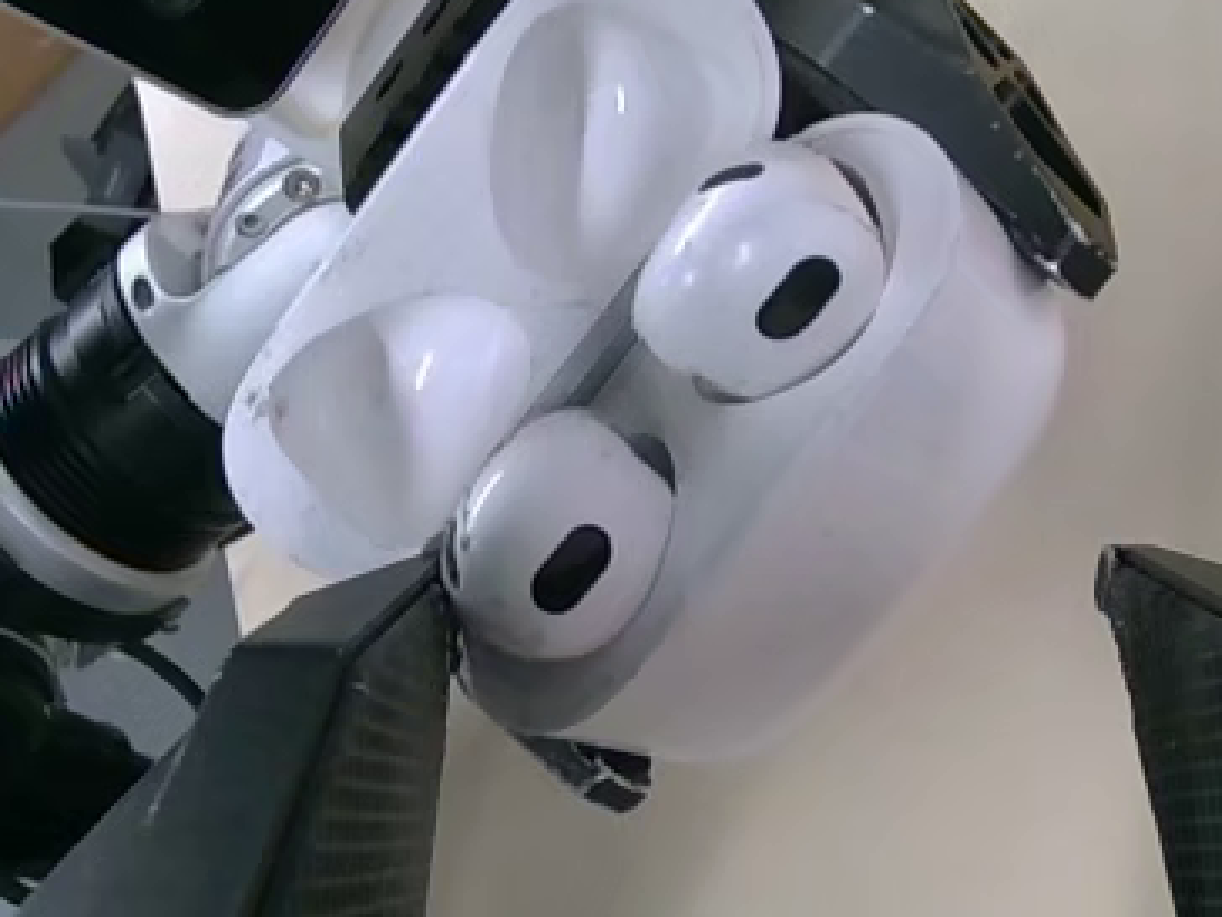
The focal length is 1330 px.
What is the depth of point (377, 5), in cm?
15.3
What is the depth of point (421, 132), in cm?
11.2
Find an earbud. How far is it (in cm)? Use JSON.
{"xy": [763, 277], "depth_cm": 9.6}
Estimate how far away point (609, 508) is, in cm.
10.0
